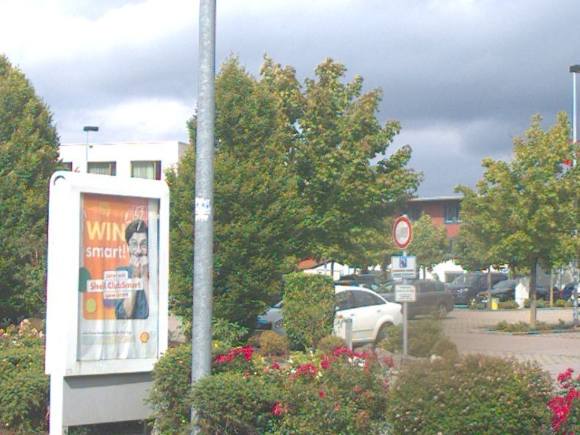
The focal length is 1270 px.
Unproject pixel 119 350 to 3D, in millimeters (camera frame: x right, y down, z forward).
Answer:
(-1804, 1335, 13401)

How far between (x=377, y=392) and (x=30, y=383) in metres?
4.58

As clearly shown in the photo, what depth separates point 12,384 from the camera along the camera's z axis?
44.7ft

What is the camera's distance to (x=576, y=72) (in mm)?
42284

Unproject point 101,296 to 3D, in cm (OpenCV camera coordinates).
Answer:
(-196, 79, 1322)

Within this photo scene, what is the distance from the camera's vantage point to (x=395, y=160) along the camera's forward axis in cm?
3264

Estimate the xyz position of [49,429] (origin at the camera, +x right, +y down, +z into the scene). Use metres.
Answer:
(-2.59, 2.17, 13.58)

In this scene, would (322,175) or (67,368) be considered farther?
(322,175)

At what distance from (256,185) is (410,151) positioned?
24.2 ft

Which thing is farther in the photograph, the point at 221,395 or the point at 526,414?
the point at 221,395

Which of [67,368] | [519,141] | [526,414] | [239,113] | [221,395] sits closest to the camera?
[526,414]

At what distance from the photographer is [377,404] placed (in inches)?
423

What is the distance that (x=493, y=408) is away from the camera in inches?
399

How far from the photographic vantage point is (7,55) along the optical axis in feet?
113

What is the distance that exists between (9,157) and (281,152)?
730 centimetres

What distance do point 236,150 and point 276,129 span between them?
1.11 m

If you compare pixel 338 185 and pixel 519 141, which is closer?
pixel 338 185

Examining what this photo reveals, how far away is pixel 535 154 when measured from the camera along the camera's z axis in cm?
3833

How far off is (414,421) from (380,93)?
72.9 feet

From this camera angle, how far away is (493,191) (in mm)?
38900

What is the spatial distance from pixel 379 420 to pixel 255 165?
53.6 ft

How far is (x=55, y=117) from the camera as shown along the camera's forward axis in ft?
112

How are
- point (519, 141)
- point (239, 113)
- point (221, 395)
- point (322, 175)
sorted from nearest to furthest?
point (221, 395) < point (239, 113) < point (322, 175) < point (519, 141)
